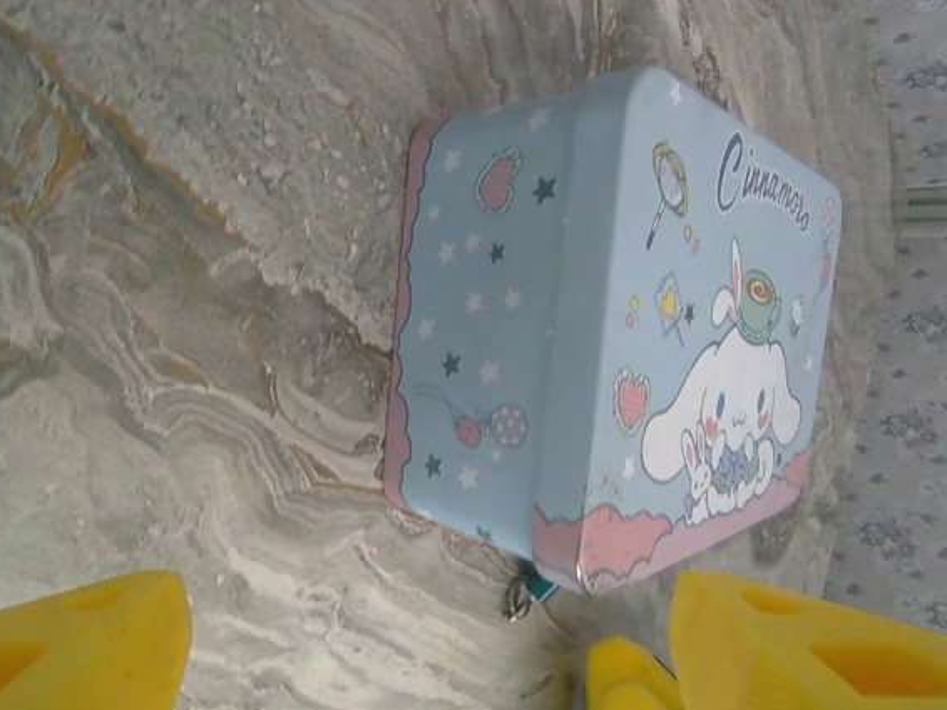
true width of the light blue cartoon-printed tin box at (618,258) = 12 cm
